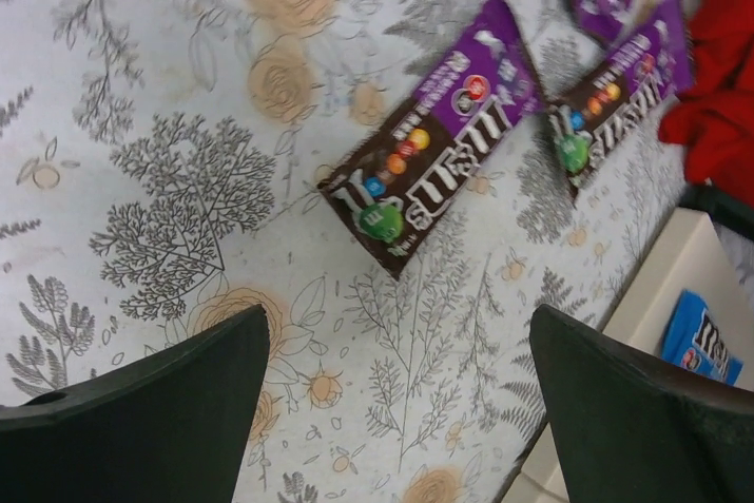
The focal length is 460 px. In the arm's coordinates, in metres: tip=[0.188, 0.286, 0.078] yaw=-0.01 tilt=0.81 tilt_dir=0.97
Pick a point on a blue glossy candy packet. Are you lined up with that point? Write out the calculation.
Blue glossy candy packet: at (696, 350)
Where the gripper would land if lowered vertically: (317, 266)
Error right in the image ≈ 0.267 m
Error up in the image ≈ -0.088 m
Image right, in the arm's axes = (cos(yaw), sin(yaw)) = (cos(-0.01), sin(-0.01)) = (1.000, -0.010)
Image up, in the arm's axes = (-sin(yaw), cos(yaw)) = (0.010, 1.000)
Move = error right × image right + error up × image up = 0.267 × (1.000, -0.010) + (-0.088) × (0.010, 1.000) = (0.266, -0.091) m
Target = tip + move = (0.188, 0.286) + (0.266, -0.091) = (0.454, 0.195) m
Distance to move = √(0.266² + (-0.091)²) = 0.281 m
Lined up (within 0.02 m)? 0.281 ≥ 0.02, so no
